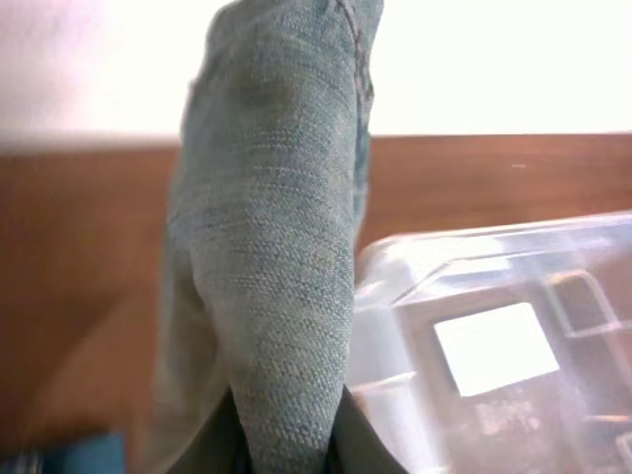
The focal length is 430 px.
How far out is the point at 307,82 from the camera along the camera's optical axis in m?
0.093

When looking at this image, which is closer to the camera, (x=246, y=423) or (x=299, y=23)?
(x=246, y=423)

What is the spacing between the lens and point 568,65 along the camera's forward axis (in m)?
0.511

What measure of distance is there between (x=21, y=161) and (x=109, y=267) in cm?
13.8

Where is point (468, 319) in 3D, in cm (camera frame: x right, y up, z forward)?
(15.8, -8.6, 45.5)

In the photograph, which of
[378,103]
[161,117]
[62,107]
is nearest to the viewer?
[62,107]

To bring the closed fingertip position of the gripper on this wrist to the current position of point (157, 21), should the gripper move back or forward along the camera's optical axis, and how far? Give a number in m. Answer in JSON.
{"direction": "forward", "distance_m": 0.219}

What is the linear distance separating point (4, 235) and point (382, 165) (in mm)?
393

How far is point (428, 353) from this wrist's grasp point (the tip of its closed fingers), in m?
0.358

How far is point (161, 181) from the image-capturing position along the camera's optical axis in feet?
1.374

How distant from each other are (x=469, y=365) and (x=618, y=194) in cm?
38.6

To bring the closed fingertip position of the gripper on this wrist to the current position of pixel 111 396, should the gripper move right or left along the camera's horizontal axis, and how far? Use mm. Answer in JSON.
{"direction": "left", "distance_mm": 153}

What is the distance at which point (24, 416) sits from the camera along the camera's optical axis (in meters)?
0.299

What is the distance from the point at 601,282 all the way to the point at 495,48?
0.299 metres

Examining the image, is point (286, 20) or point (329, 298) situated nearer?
point (329, 298)

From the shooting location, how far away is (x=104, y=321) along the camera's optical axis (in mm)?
345

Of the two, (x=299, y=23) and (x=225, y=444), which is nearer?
(x=225, y=444)

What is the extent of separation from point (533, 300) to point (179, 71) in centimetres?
43.8

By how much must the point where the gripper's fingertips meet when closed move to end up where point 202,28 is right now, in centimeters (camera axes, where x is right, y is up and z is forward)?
(-8.3, 19.8, 23.5)

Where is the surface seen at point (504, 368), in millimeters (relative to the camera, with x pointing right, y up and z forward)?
(191, -133, 442)

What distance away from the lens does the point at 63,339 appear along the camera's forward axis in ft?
1.082

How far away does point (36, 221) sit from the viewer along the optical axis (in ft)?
1.192

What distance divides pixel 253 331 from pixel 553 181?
0.631 m

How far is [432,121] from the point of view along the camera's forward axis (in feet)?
1.770

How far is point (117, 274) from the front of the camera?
366 millimetres

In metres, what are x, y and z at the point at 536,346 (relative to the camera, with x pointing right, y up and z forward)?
(0.233, -0.117, 0.464)

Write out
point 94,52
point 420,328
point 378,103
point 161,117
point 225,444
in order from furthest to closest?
1. point 378,103
2. point 420,328
3. point 161,117
4. point 94,52
5. point 225,444
